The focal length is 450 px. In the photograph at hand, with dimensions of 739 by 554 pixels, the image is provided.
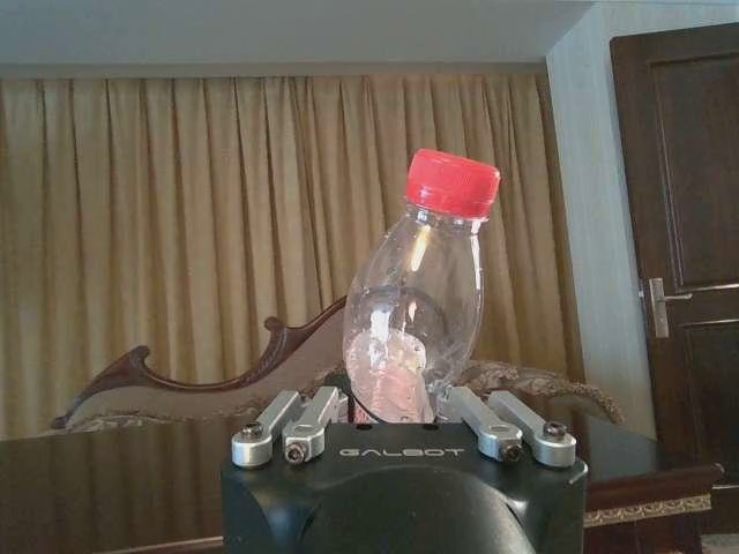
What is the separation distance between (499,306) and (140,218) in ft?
6.713

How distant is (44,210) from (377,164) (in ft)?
5.866

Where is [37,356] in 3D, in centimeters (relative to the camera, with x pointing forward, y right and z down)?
(228.5, -167.1, 38.5)

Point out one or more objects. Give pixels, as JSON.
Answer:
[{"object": "red cap", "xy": [453, 184]}, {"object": "clear plastic bottle", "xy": [416, 309]}]

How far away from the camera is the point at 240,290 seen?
2.436 metres

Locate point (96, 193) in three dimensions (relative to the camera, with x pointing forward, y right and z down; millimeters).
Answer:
(2375, -1421, -464)

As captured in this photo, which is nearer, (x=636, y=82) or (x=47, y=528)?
(x=47, y=528)

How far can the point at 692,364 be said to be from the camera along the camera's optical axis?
1.738 m

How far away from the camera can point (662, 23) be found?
2000 millimetres

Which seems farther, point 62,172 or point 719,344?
point 62,172

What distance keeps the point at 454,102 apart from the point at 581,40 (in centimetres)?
78.5

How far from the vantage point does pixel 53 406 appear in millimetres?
2292

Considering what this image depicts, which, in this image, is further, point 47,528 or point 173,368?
point 173,368

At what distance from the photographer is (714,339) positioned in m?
1.735

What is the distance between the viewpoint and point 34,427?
88.39 inches

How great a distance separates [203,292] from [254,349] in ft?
1.331

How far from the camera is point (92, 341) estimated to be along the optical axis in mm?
2322

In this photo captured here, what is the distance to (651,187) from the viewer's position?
1.787 metres
